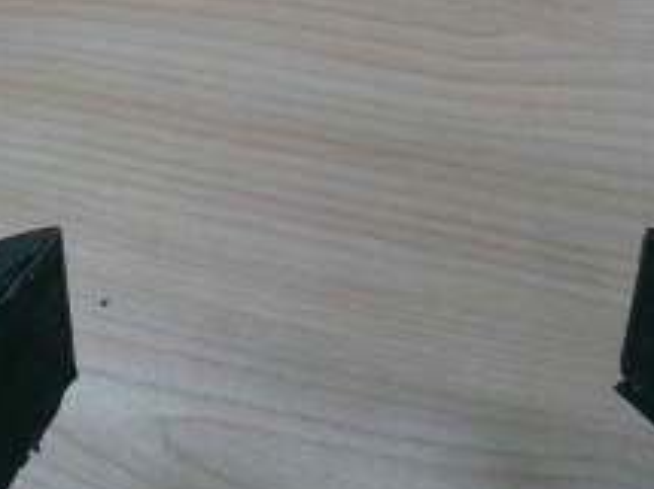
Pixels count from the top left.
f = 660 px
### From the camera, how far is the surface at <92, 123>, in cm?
16.6cm

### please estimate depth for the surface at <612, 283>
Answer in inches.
5.5in

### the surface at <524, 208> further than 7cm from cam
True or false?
true

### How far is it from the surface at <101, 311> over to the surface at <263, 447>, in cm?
4.5cm

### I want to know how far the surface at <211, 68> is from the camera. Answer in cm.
17.6cm

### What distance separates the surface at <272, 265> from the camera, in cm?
14.3cm

